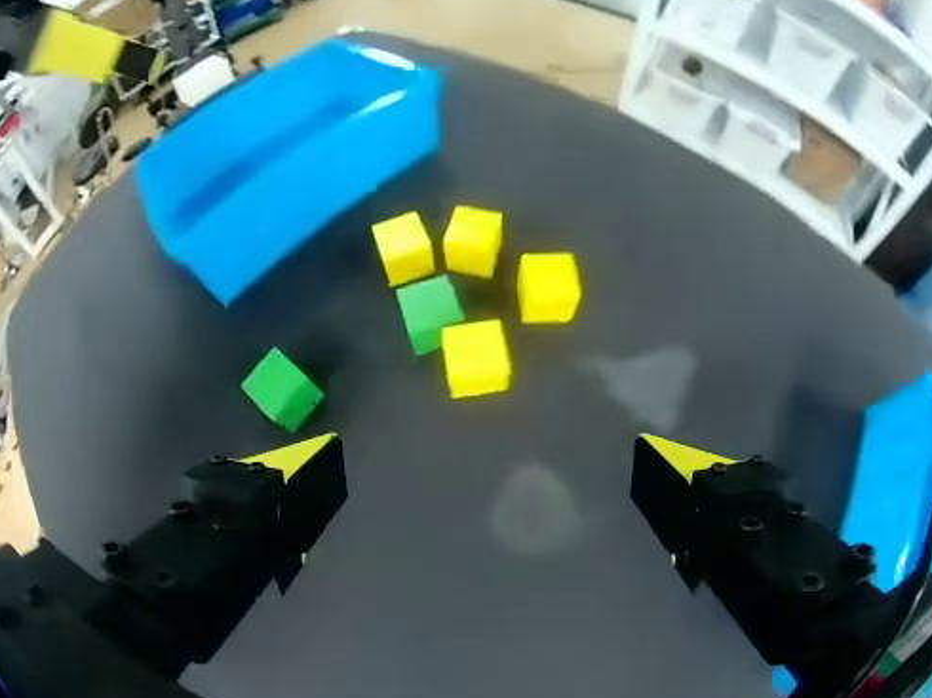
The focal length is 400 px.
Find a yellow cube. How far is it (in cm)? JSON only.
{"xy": [476, 347], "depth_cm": 19.6}
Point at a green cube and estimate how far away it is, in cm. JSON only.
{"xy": [276, 385], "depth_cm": 17.8}
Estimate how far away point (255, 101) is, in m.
0.289
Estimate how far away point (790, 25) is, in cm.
77.1
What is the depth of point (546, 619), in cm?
15.1
